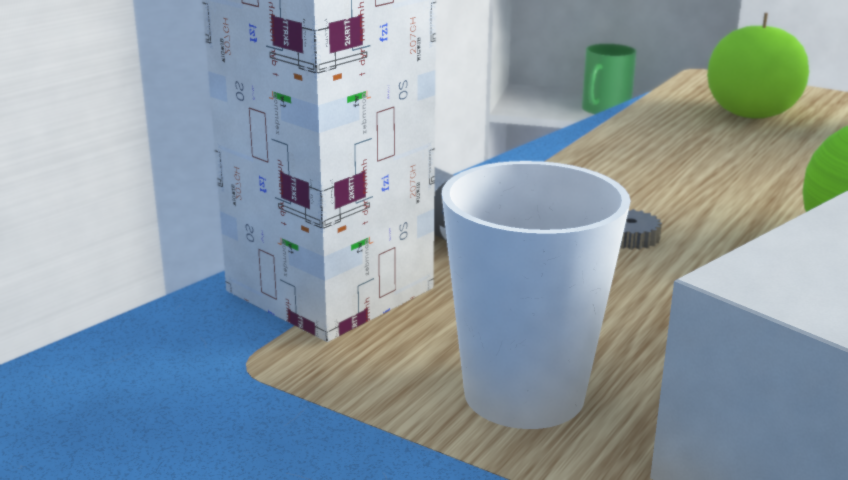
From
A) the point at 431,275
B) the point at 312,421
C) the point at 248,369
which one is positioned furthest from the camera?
the point at 431,275

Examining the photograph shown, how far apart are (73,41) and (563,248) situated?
1373 mm

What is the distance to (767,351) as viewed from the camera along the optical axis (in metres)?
0.320

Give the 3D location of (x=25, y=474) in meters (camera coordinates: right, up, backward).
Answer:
(-0.143, -0.084, -0.374)

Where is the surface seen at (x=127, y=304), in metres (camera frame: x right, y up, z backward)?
(-0.507, -0.110, -1.787)

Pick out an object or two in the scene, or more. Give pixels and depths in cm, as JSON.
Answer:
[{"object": "cup", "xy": [530, 284], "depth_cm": 36.5}]

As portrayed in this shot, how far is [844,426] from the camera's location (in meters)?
0.307

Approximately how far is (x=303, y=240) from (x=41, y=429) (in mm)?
128

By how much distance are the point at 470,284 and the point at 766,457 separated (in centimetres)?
11.6

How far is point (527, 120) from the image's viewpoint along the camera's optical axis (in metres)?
1.921

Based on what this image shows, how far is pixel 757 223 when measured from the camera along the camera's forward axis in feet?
1.891

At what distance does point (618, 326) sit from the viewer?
0.472 metres

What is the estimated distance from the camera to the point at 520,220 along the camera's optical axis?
0.421 meters

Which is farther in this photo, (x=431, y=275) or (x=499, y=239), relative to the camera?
(x=431, y=275)

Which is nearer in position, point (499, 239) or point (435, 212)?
point (499, 239)

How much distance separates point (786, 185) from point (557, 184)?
270 mm

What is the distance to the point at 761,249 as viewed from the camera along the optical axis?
0.359 metres

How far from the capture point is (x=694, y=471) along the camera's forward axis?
0.356m
